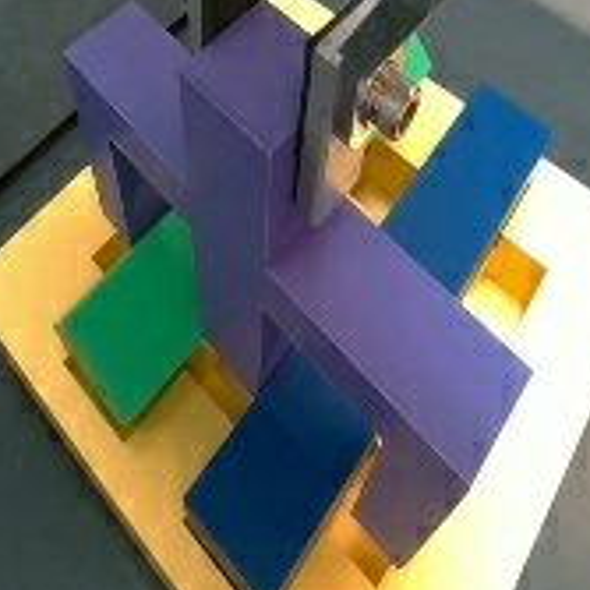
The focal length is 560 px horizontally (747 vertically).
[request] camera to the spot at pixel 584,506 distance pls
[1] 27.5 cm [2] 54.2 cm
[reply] 1
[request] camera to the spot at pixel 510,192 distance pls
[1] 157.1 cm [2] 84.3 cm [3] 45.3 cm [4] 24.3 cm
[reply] 4
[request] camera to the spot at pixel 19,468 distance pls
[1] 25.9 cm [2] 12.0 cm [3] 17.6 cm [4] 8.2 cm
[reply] 1
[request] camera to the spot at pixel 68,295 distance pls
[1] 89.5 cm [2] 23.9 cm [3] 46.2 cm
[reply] 2
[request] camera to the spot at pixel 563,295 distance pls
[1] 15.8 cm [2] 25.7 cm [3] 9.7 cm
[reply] 2
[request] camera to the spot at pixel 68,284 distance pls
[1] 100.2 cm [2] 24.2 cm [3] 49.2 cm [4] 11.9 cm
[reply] 2
